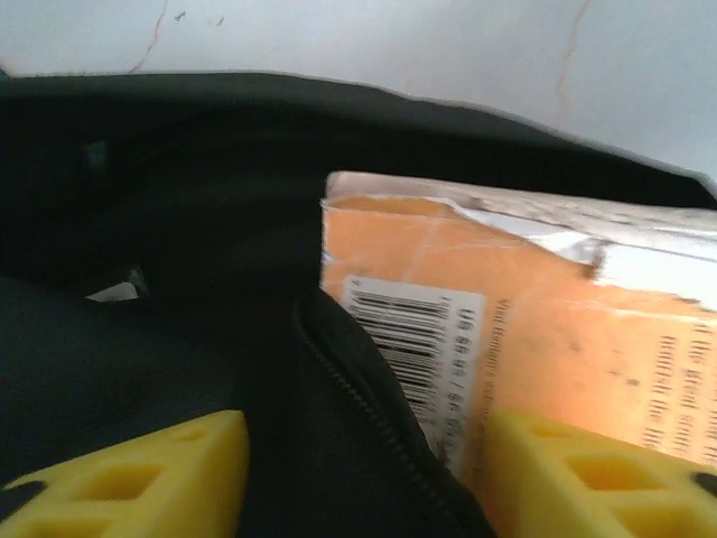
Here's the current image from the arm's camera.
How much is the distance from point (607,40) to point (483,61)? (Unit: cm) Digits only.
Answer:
7.7
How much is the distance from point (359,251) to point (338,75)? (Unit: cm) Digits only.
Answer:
20.3
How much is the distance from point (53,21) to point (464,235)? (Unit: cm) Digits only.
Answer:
29.8
